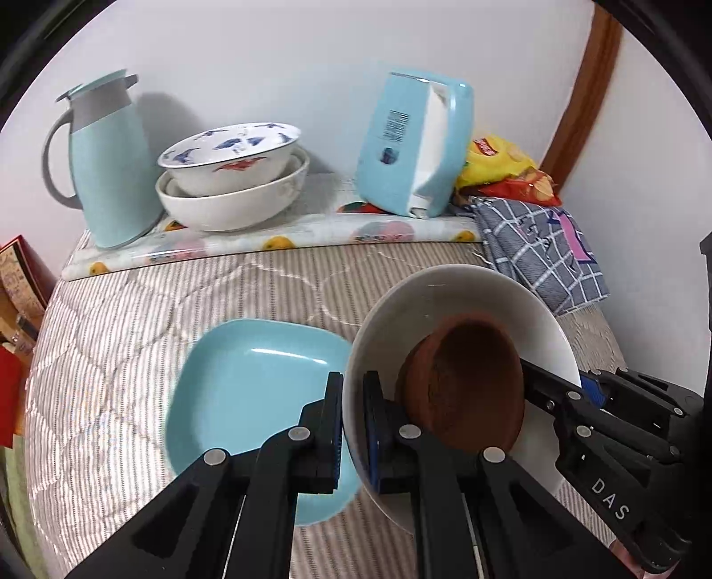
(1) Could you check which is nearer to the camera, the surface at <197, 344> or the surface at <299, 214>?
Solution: The surface at <197, 344> is nearer.
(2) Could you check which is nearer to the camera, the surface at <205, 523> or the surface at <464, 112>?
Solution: The surface at <205, 523> is nearer.
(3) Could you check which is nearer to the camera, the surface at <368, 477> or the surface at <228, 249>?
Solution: The surface at <368, 477> is nearer.
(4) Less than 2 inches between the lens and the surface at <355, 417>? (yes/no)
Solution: No
